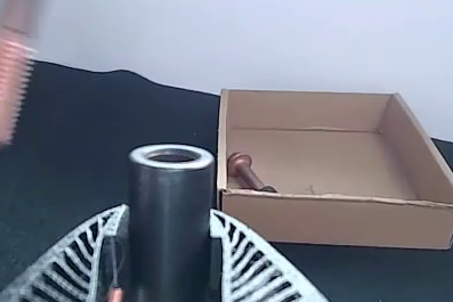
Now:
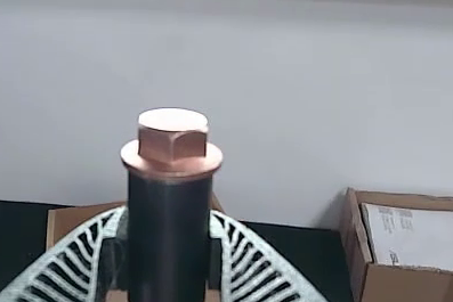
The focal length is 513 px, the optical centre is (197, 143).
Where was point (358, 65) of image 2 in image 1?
out of view
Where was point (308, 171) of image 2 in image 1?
out of view
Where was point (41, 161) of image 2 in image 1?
[216, 47]
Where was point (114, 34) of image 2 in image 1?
out of view
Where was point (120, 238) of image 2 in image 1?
on the gripper
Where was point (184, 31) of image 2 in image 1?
out of view
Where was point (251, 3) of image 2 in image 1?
out of view
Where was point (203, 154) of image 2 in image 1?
moved
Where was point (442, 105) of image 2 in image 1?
out of view
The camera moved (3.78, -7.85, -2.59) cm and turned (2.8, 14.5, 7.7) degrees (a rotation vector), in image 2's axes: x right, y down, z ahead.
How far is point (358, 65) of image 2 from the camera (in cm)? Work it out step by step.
Match in image 1: out of view, so can't triangulate
Depth by eye ≈ 43.9 cm
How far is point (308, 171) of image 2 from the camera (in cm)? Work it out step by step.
Match in image 1: out of view, so can't triangulate
Depth by eye ≈ 48.5 cm
